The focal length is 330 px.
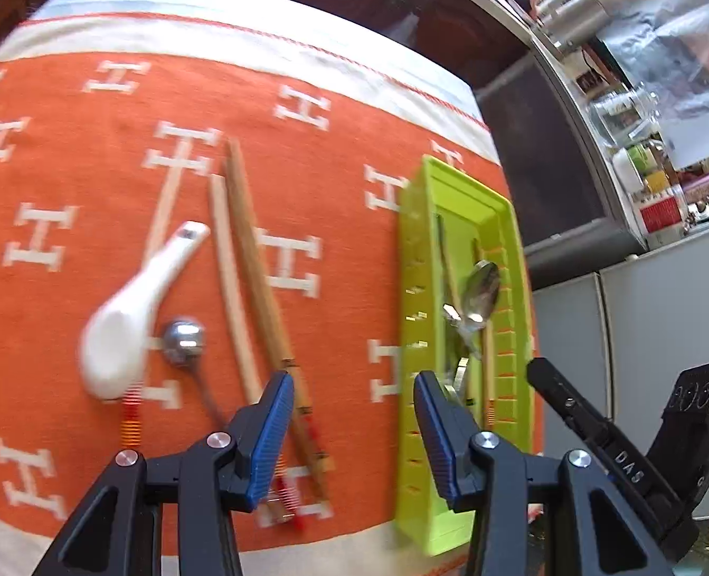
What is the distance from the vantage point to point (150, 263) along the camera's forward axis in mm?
165

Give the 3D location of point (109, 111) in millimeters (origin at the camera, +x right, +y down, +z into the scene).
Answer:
(-185, -134, 165)

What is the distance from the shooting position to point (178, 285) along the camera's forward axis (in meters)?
0.173

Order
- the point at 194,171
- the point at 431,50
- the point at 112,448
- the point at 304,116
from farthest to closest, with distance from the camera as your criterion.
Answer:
1. the point at 431,50
2. the point at 304,116
3. the point at 194,171
4. the point at 112,448

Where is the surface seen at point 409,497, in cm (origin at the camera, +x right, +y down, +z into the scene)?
(3.8, 14.5, 19.0)

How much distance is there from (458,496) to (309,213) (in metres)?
0.205

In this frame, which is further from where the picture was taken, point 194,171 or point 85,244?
point 194,171

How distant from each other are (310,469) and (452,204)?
25.9 cm

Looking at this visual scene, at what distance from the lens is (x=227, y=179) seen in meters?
0.204

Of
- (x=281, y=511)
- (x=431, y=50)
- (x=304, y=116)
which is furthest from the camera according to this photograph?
(x=431, y=50)

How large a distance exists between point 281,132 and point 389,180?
10.4cm

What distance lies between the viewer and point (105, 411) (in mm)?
132

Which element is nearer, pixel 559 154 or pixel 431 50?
pixel 559 154

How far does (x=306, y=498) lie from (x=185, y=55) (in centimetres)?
36.6

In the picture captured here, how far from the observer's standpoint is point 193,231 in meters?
0.181

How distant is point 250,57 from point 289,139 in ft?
0.361

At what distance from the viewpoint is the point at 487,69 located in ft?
2.639

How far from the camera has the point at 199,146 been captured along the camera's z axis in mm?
199

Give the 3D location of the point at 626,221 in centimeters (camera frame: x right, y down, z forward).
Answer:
(55.2, -13.5, 47.6)

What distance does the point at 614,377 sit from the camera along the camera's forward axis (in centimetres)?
49.1

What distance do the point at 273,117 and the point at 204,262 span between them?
0.137m

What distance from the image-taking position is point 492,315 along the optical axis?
291mm

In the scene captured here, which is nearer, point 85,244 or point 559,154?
point 85,244
